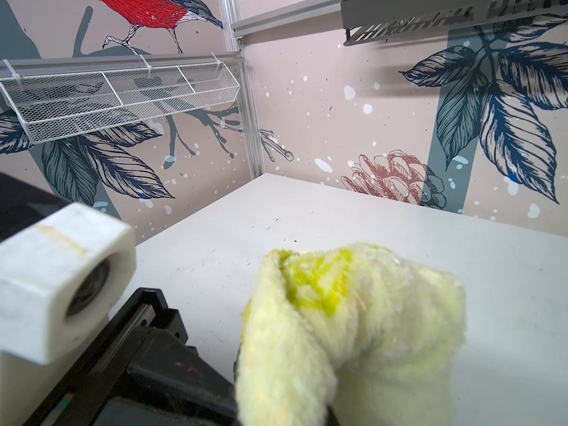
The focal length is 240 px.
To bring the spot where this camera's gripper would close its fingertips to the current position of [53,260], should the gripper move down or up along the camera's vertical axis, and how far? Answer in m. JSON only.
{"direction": "up", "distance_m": 0.038}

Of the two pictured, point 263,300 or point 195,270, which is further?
point 195,270

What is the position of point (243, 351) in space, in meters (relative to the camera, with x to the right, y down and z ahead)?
(-0.010, 0.033, 0.061)

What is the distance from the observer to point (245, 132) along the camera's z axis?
84.0 centimetres

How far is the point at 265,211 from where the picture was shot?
64.4 cm

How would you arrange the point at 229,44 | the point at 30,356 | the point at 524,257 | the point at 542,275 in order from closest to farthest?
the point at 30,356 → the point at 542,275 → the point at 524,257 → the point at 229,44

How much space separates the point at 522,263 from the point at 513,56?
336 mm

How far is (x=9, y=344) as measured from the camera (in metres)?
0.062

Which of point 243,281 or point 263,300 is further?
point 243,281

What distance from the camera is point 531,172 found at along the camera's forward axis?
45.8 cm

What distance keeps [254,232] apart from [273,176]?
30.6cm

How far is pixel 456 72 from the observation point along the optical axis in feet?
1.530

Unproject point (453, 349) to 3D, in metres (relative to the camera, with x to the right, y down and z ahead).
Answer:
(0.062, 0.046, 0.086)

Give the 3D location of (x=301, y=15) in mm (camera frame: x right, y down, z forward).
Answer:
(42, -433, 556)

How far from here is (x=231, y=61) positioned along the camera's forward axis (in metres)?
0.698

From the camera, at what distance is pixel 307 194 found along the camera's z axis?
691 millimetres

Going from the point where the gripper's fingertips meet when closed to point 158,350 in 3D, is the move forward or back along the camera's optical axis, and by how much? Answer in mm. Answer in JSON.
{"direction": "forward", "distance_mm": 19}

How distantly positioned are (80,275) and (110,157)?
61.9cm

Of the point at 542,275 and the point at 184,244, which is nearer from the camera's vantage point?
the point at 542,275

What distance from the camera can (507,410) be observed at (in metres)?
0.245

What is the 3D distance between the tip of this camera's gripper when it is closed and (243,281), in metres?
0.360

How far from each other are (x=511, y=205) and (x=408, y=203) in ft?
0.630

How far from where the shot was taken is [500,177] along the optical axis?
489mm

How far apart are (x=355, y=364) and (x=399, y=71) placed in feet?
1.990

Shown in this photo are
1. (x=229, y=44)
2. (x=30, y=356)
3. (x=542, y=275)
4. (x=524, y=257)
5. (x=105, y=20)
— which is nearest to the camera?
(x=30, y=356)

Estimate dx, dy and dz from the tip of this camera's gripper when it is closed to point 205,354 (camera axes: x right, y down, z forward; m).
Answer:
(-0.111, 0.135, 0.240)

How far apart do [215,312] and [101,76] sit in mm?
484
